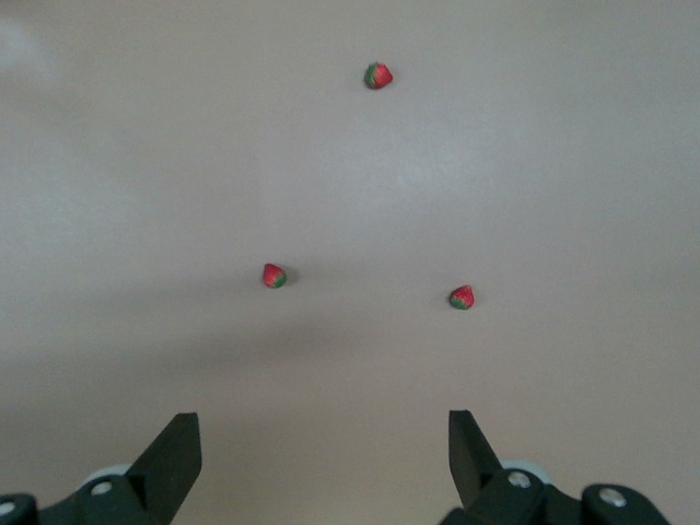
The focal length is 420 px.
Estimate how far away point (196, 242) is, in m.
0.618
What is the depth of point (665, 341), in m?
0.640
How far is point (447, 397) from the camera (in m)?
0.654
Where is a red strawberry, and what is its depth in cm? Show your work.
Pixel: (377, 76)
Opposite edges: (365, 81), (389, 69)
Span in pixels = √((389 - 365)² + (81 - 69)²) = 27 px
Physical span ≈ 3.5 cm
Distance = focal length · physical span / span in pixels = 420 · 3.5 / 27 = 54.4 cm
